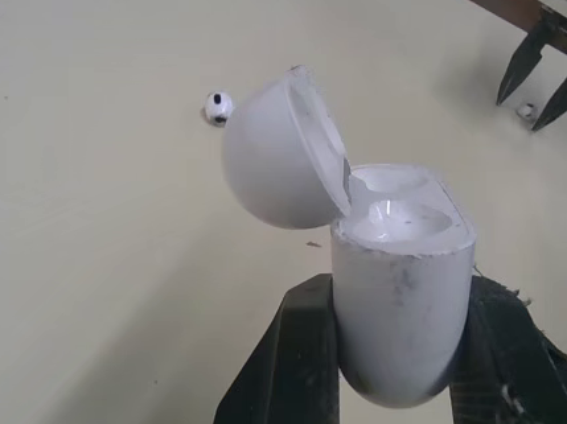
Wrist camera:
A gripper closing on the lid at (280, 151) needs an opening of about 0.7 in.
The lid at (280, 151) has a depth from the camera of 2.7 in.
